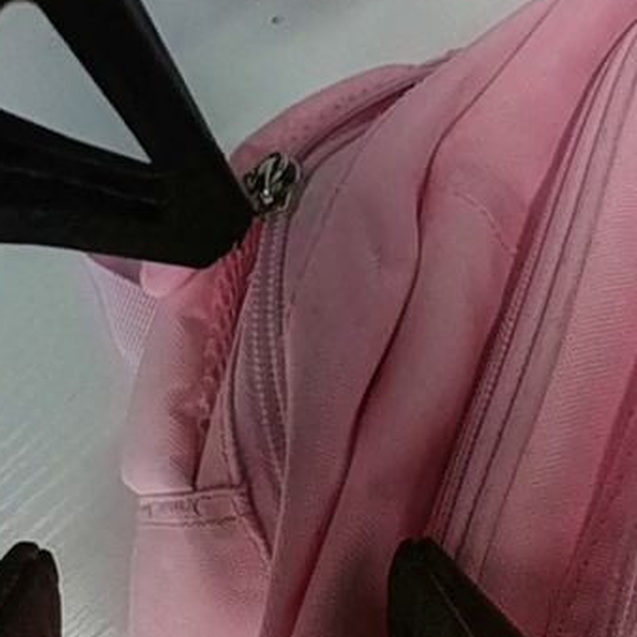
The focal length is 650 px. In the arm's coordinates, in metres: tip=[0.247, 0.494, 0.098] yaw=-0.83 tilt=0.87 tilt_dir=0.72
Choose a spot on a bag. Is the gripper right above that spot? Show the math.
Bag: pixel (522, 326)
Where the gripper would land: (232, 541)
Offset right in the picture ≈ 0.049 m
Offset up in the picture ≈ 0.038 m
Picture right, in the arm's axes = (cos(yaw), sin(yaw)) = (cos(-0.83), sin(-0.83)) = (0.675, -0.738)
Picture up, in the arm's axes = (-sin(yaw), cos(yaw)) = (0.738, 0.675)
Move = offset right × picture right + offset up × picture up = 0.049 × (0.675, -0.738) + 0.038 × (0.738, 0.675) = (0.061, -0.011) m
New position = tip + move = (0.247, 0.494) + (0.061, -0.011) = (0.308, 0.483) m
Distance to move = √(0.061² + (-0.011)²) = 0.062 m
Lined up (within 0.02 m)? 0.062 ≥ 0.02, so no
